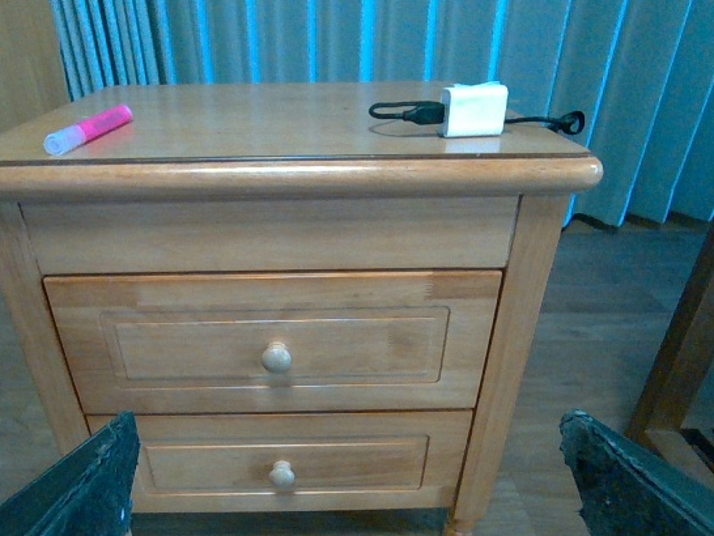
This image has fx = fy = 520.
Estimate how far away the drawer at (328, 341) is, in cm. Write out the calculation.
Actual size ≈ 36.8 cm
Endpoints: (63, 345), (487, 339)
Apparent size = √((487 - 63)² + (345 - 339)²) = 424 px
Distance = focal length × actual size / apparent size = 520 × 36.8 / 424 = 45.1 cm
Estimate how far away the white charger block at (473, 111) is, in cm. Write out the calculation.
Actual size ≈ 3.6 cm
Endpoints: (473, 86), (473, 135)
Apparent size = 135 - 86 = 49 px
Distance = focal length × actual size / apparent size = 520 × 3.6 / 49 = 38.2 cm
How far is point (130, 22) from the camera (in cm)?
118.4
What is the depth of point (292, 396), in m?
0.481
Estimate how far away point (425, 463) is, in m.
0.538
